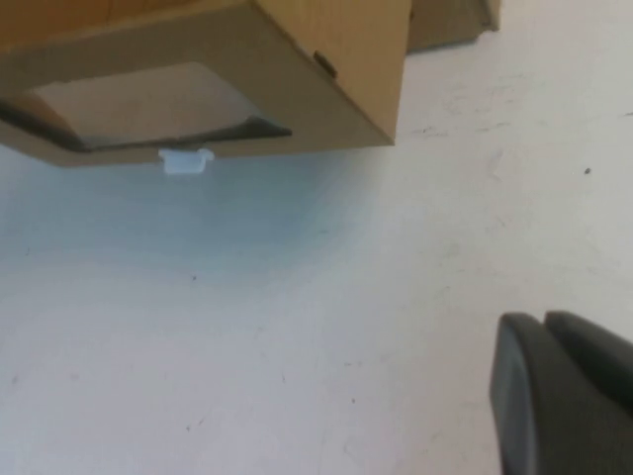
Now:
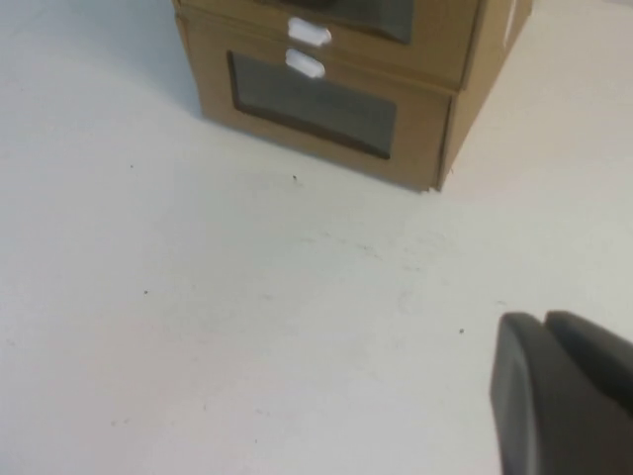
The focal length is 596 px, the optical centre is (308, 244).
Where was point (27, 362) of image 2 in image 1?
[91, 376]
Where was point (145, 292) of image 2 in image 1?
[193, 261]
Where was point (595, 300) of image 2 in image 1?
out of view
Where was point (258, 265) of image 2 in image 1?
[305, 186]
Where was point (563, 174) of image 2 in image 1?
out of view
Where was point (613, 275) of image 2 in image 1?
out of view
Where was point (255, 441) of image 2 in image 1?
[348, 380]
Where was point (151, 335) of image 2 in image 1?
[207, 303]
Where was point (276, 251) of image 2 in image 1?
[321, 163]
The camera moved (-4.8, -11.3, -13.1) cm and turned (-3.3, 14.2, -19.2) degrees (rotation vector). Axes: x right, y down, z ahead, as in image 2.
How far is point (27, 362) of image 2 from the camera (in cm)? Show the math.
Same point in image 1: (91, 376)
Lens distortion: small
With the camera's turn undone = (91, 376) rotated by (3.3, -14.2, 19.2) degrees = (-124, 241)
Disparity in x = -124 - 27 = -151 px
Pixels from centre = -124 - 308 = -432 px
Depth = (focal length * move right - pixels from centre * move ahead) / disparity = (596 * (-4.8) - (-432) * (-13.1)) / (-151) = (-2860.8 - 5659.2) / (-151) = -8520 / (-151) = 56.4 cm
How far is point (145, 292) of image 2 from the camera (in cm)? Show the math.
Same point in image 1: (193, 261)
Lens distortion: small
With the camera's turn undone = (193, 261) rotated by (3.3, -14.2, 19.2) degrees = (38, 159)
Disparity in y = 159 - 292 = -133 px
Pixels from centre = 159 - 244 = -85 px
Depth = (focal length * move down - pixels from centre * move ahead) / disparity = (596 * (-11.3) - (-85) * (-13.1)) / (-133) = (-6734.8 - 1113.5) / (-133) = -7848.3 / (-133) = 59.0 cm
